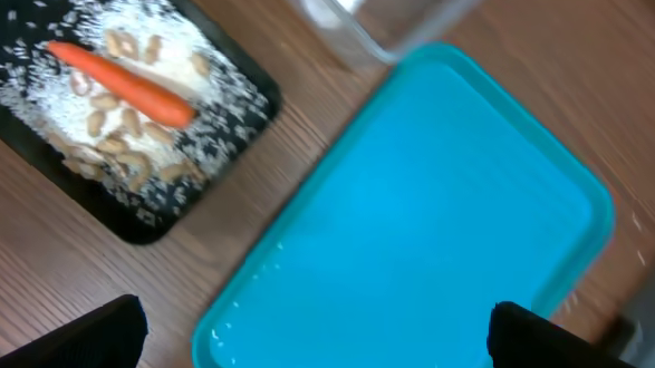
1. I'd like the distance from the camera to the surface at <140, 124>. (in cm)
32.0
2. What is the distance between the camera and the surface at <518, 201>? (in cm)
40.1
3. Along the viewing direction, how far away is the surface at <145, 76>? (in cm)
32.1
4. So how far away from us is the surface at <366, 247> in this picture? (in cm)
37.4
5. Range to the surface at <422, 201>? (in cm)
38.2
